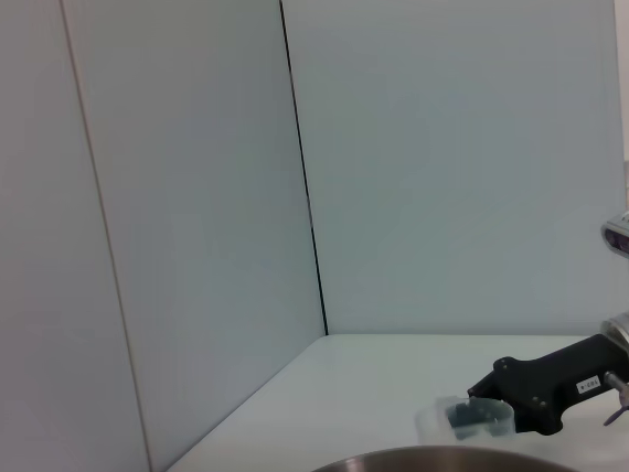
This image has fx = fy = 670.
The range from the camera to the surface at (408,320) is 36.4 in.
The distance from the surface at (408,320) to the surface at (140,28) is 20.5 in.
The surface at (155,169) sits 24.8 in from the camera.
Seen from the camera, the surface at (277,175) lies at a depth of 33.7 in.
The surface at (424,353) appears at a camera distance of 33.1 in.
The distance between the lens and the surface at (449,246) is 34.8 in.
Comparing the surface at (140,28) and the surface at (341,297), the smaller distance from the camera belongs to the surface at (140,28).
